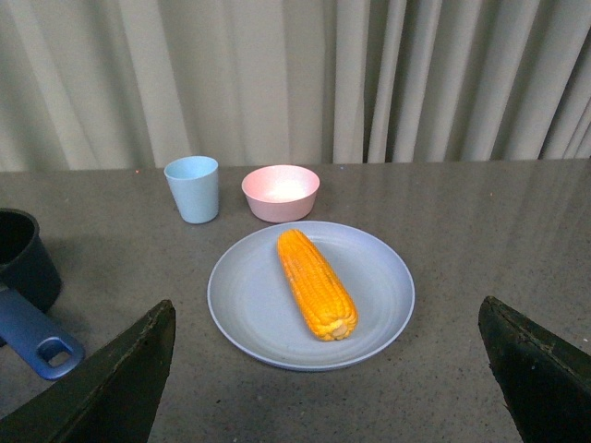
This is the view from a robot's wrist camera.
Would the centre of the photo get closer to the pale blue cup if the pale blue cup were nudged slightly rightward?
yes
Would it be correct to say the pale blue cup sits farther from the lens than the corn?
yes
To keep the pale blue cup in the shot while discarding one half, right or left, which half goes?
right
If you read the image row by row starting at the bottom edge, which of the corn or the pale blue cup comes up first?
the corn
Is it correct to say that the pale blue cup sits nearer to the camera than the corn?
no
